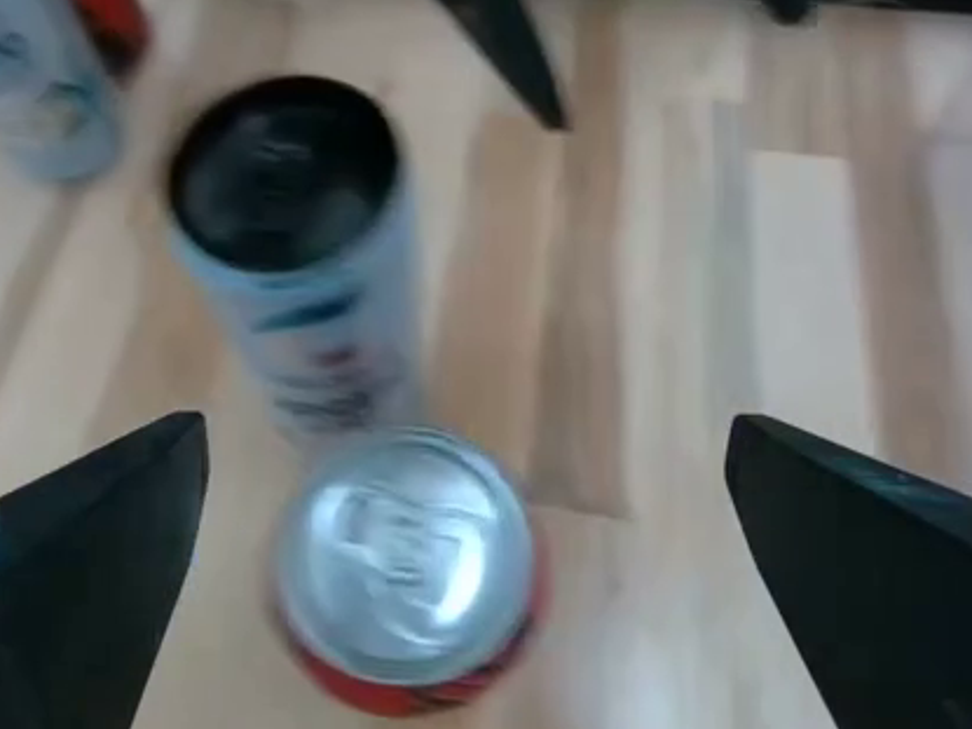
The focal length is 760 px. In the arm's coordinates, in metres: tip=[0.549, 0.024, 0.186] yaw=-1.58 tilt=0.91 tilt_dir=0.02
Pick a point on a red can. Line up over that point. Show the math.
Red can: at (406, 568)
Spot straight below the gripper: (463, 557)
Offset right in the picture ≈ -0.012 m
Offset up in the picture ≈ -0.002 m
Picture right, in the arm's axes = (cos(yaw), sin(yaw)) = (cos(-1.58), sin(-1.58)) = (-0.009, -1.000)
Picture up, in the arm's axes = (-sin(yaw), cos(yaw)) = (1.000, -0.009)
Move = offset right · picture right + offset up · picture up = -0.012 · (-0.009, -1.000) + (-0.002) · (1.000, -0.009) = (-0.002, 0.012) m
New position = tip + move = (0.549, 0.024) + (-0.002, 0.012) = (0.547, 0.036) m
Length of the move = √((-0.002)² + 0.012²) = 0.012 m
Lined up before moving (within 0.02 m)? 0.012 < 0.02, so yes
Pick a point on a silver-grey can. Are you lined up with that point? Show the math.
Silver-grey can: at (289, 244)
Spot straight below the gripper: (463, 557)
Offset right in the picture ≈ -0.037 m
Offset up in the picture ≈ 0.059 m
Picture right, in the arm's axes = (cos(yaw), sin(yaw)) = (cos(-1.58), sin(-1.58)) = (-0.009, -1.000)
Picture up, in the arm's axes = (-sin(yaw), cos(yaw)) = (1.000, -0.009)
Move = offset right · picture right + offset up · picture up = -0.037 · (-0.009, -1.000) + 0.059 · (1.000, -0.009) = (0.059, 0.036) m
New position = tip + move = (0.549, 0.024) + (0.059, 0.036) = (0.608, 0.060) m
Length of the move = √(0.059² + 0.036²) = 0.069 m
Lined up (within 0.02 m)? 0.069 ≥ 0.02, so no
